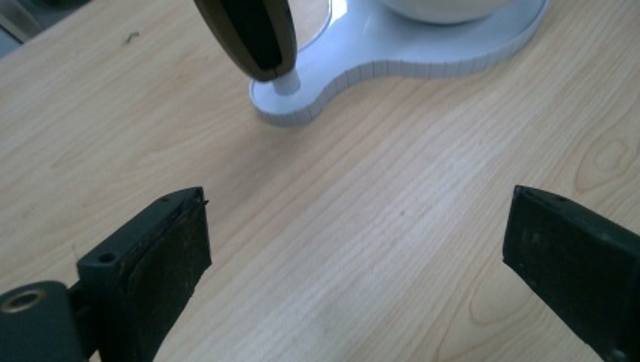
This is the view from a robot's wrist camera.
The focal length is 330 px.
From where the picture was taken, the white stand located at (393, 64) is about 23.9 cm away.
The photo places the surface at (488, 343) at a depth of 16.3 cm.
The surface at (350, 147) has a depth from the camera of 22.5 cm.
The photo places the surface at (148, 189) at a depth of 23.9 cm.
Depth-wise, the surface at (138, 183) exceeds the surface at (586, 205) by 5.9 cm.
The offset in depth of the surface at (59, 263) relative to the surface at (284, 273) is 3.0 cm.
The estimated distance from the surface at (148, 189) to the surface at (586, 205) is 28.1 cm.
